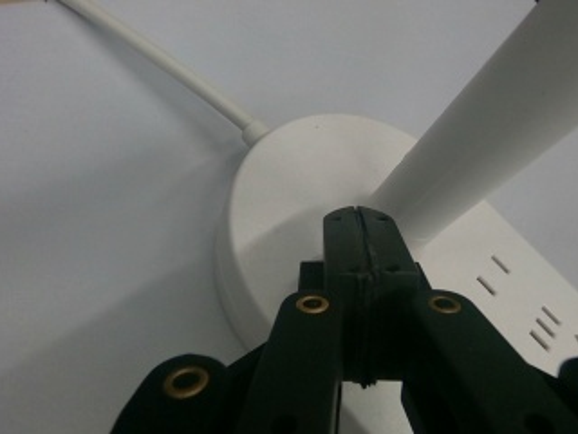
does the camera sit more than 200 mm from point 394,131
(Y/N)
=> N.
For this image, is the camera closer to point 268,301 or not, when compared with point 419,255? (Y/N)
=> Y.
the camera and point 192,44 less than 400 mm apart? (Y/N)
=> Y.
